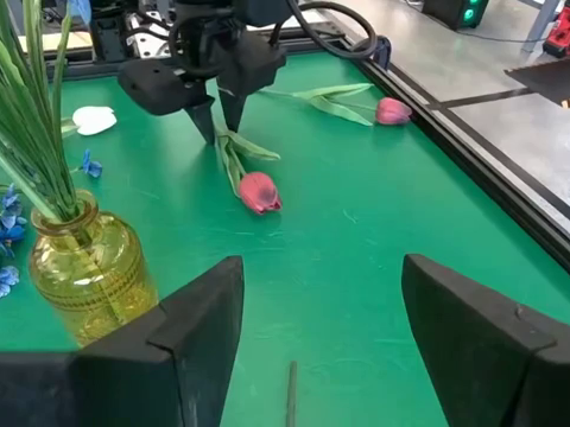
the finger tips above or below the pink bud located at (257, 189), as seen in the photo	Below
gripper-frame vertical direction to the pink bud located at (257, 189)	Down
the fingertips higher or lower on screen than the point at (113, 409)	Higher
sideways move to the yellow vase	Left 120 mm
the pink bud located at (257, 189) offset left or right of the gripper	Left 34 mm
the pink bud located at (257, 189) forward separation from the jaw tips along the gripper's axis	263 mm
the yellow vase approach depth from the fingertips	96 mm
